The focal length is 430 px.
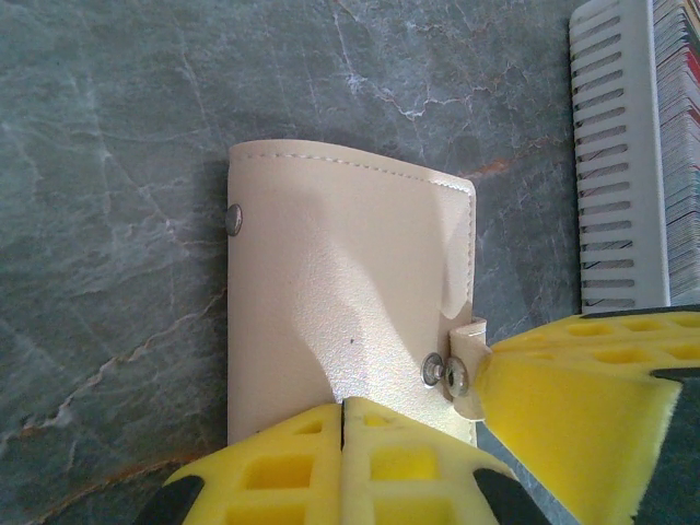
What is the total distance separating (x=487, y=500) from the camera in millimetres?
56

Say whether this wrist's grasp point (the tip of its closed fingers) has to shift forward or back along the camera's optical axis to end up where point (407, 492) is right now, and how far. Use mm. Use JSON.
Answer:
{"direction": "back", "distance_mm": 36}

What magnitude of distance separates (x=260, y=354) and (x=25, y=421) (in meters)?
0.04

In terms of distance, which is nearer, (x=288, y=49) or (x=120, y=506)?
(x=120, y=506)

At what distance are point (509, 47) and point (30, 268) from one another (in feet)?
0.66

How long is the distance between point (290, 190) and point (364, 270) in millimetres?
24

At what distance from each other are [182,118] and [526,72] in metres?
0.18

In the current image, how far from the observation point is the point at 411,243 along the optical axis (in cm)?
10.7

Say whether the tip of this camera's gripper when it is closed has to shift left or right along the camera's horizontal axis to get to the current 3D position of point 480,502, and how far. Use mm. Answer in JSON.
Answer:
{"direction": "right", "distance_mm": 16}

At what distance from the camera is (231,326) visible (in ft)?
0.29

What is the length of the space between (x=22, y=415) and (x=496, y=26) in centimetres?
21.0

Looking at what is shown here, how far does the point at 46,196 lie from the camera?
7.4 cm

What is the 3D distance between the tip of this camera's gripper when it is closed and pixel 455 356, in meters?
0.04

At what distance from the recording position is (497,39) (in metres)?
0.19

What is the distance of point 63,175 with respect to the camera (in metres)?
0.08

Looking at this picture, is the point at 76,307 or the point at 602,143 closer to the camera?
the point at 76,307

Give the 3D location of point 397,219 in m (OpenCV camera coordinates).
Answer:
(0.013, -0.011, 0.103)

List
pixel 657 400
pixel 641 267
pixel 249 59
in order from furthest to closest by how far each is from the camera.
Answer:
pixel 641 267
pixel 249 59
pixel 657 400

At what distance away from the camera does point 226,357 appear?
0.09 m

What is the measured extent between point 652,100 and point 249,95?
0.20 m

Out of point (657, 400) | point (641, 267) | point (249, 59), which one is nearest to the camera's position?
point (657, 400)

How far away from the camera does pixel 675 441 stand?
2.97 inches

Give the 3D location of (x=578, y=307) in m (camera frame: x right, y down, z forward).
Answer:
(0.124, 0.024, 0.228)

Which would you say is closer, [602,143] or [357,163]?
[357,163]

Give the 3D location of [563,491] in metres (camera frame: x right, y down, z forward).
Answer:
(0.044, 0.046, 0.086)

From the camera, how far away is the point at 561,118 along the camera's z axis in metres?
0.23

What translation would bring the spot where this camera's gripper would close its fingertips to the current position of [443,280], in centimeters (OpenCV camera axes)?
(2.5, -3.0, 2.2)
